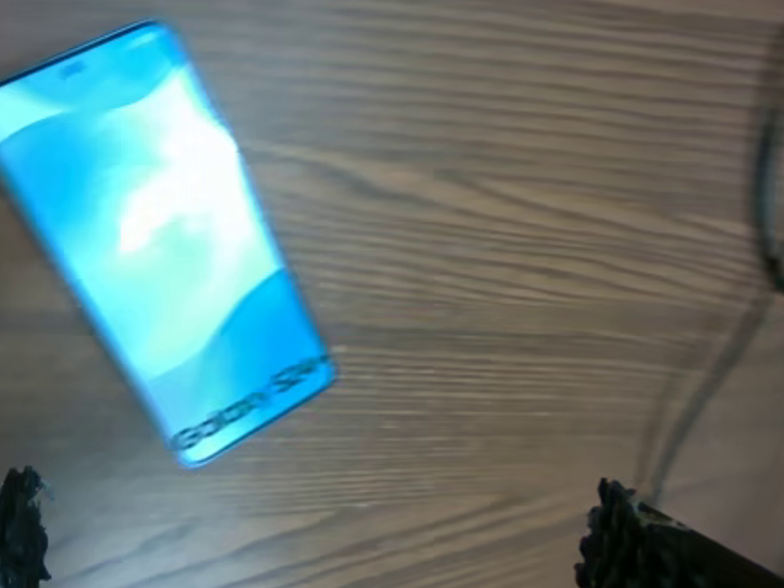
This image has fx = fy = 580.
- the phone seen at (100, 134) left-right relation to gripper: left
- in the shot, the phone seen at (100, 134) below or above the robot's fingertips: above
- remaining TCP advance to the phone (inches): 5.3
